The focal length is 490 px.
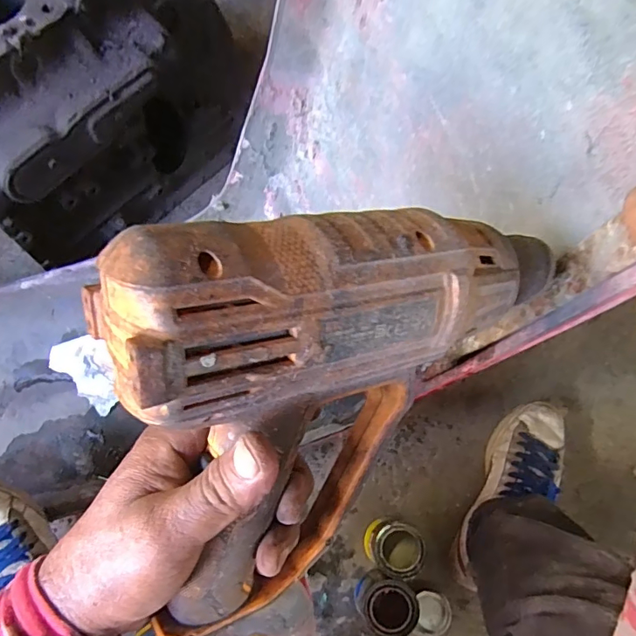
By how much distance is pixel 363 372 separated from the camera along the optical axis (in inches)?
7.98

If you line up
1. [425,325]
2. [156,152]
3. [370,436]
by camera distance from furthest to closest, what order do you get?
[156,152]
[370,436]
[425,325]

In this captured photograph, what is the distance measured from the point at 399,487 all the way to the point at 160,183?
607 mm

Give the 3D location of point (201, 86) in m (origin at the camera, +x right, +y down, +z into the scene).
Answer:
(-0.178, -0.338, 0.779)

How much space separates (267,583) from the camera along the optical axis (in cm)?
23.7

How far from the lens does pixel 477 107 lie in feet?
1.181

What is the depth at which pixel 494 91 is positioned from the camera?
0.345 meters

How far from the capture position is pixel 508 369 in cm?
81.4

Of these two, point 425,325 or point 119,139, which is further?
point 119,139

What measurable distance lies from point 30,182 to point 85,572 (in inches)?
21.27

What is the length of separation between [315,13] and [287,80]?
2.66 inches

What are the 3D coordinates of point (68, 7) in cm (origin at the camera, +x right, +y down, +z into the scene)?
(-27.7, -33.5, 57.4)

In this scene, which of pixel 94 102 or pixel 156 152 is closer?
pixel 94 102

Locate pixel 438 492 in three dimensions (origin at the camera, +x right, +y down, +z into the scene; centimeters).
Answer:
(17.9, 26.4, 72.0)

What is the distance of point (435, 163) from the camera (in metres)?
0.411

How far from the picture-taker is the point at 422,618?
651mm

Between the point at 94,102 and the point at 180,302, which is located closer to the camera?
the point at 180,302

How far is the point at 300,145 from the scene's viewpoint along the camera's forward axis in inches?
22.21

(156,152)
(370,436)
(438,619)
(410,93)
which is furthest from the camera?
(156,152)

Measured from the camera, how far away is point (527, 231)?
13.48 inches

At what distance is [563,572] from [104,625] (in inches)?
13.76

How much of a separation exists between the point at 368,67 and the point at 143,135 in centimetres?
41.5

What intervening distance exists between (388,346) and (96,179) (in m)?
0.642
